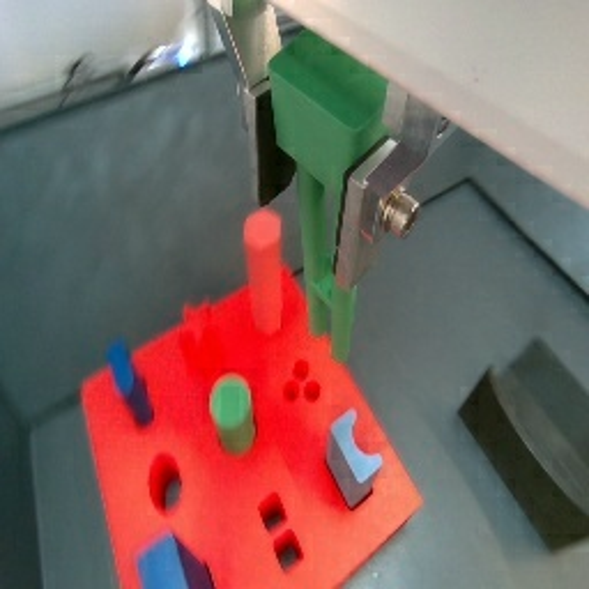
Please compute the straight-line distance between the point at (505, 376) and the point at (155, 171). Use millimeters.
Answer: About 424mm.
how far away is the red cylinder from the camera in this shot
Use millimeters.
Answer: About 311mm.
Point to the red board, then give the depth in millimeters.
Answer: (233, 495), 301mm
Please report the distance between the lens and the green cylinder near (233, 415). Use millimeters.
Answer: About 281mm.
